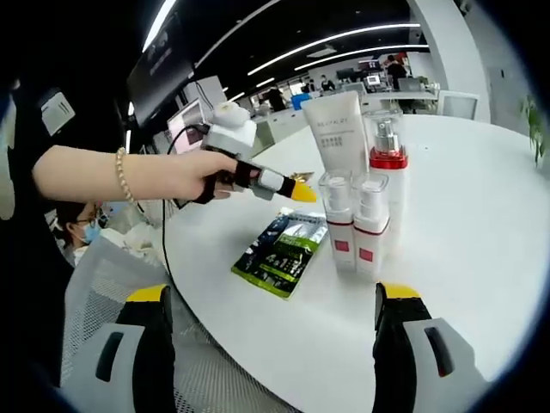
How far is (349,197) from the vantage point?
143mm

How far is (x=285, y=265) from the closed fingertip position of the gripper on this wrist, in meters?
0.118

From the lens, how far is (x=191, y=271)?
30.7 cm

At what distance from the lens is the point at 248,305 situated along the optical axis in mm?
210

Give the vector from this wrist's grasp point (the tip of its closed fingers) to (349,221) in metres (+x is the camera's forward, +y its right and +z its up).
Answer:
(0.023, 0.056, 0.043)

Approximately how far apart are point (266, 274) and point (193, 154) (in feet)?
0.617

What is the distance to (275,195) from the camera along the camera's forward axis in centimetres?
43.4

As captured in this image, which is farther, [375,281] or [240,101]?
[240,101]

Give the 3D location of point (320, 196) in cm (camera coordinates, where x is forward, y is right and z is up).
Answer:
(36.3, 9.7, 2.1)

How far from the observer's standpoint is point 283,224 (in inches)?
12.73

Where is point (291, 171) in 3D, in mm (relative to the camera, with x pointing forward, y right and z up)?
(525, 56, 104)

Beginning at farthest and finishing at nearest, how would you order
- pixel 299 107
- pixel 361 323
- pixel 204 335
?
pixel 299 107 > pixel 204 335 > pixel 361 323

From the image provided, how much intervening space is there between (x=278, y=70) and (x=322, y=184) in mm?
5861

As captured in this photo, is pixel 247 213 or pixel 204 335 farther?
pixel 247 213

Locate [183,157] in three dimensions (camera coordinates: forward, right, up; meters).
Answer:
(0.204, -0.112, 0.063)

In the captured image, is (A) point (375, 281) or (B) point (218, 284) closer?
(A) point (375, 281)

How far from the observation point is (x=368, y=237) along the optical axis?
0.137 m

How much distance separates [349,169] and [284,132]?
9.556ft

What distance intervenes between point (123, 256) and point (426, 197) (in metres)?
0.580

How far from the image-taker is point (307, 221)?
0.305m

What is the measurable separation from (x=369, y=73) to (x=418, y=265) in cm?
539.5

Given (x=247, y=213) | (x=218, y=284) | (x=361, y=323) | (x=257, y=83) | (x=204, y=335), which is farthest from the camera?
(x=257, y=83)

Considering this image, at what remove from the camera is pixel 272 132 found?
2.998m

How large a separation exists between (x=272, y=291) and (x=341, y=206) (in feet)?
0.461

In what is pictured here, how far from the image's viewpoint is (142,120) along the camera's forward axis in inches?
29.86

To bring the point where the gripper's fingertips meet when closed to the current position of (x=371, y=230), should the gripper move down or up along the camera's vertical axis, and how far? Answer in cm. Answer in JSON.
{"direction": "up", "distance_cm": 3.7}

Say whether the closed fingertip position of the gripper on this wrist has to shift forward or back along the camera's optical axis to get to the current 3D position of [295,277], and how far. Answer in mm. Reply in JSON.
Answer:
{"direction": "forward", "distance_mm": 92}
